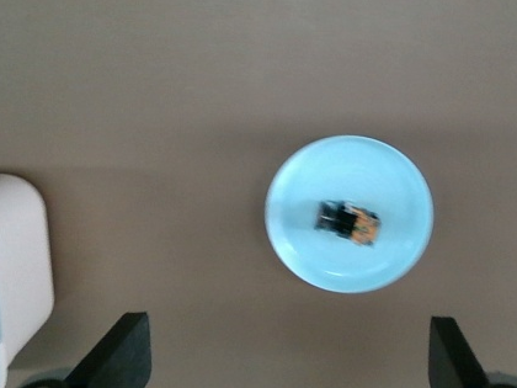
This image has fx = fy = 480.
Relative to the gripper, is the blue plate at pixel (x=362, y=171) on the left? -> no
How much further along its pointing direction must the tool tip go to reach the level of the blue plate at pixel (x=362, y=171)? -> 0.376 meters
